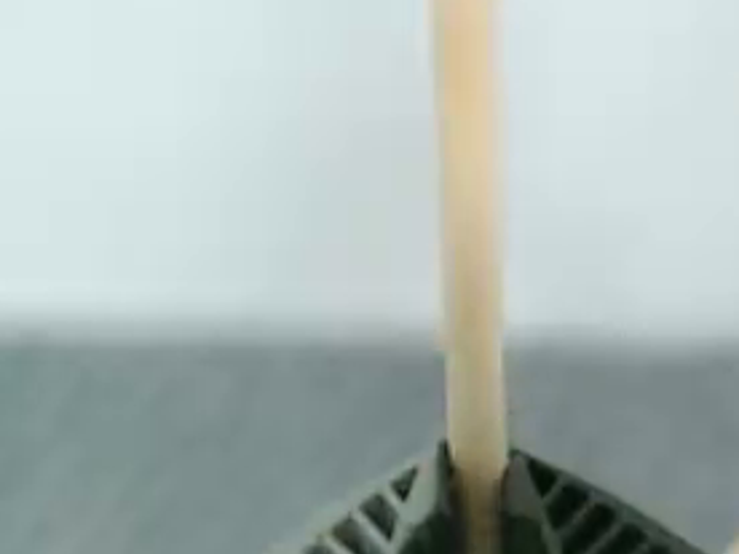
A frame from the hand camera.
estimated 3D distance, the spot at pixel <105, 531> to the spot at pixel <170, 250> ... 3.9 inches
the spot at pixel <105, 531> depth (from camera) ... 15.5 inches
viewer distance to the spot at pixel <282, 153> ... 16.1 inches
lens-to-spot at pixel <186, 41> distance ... 14.8 inches
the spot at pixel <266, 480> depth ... 16.4 inches
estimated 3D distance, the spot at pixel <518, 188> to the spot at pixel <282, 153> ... 3.4 inches
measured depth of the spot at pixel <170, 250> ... 17.2 inches
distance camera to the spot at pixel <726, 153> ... 16.9 inches
